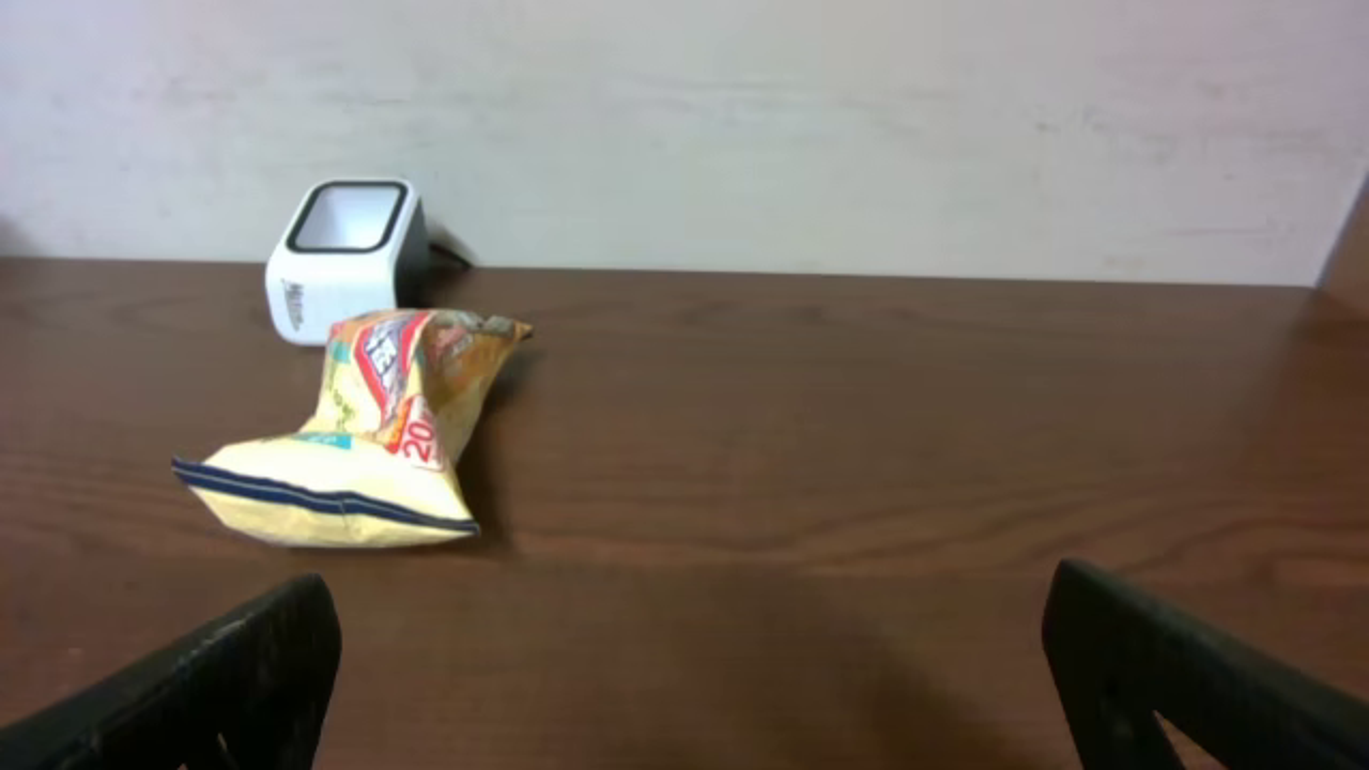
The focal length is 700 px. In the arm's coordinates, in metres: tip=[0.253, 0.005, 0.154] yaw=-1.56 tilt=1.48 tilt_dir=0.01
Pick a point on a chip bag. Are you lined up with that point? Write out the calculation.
Chip bag: pixel (339, 484)
Where the gripper would land if it went straight down: below the picture
Gap right in the picture ~ -0.143 m
Gap up in the picture ~ 0.164 m
Picture right, in the arm's axes = (cos(yaw), sin(yaw)) = (cos(-1.56), sin(-1.56)) = (0.011, -1.000)
Picture up, in the arm's axes = (-sin(yaw), cos(yaw)) = (1.000, 0.011)
Move = gap right * picture right + gap up * picture up = -0.143 * (0.011, -1.000) + 0.164 * (1.000, 0.011) = (0.162, 0.145) m
Goal = tip + move = (0.253, 0.005) + (0.162, 0.145) = (0.415, 0.150) m
Distance to move = sqrt(0.162**2 + 0.145**2) = 0.217 m
Lined up (within 0.02 m)? 0.217 >= 0.02, so no
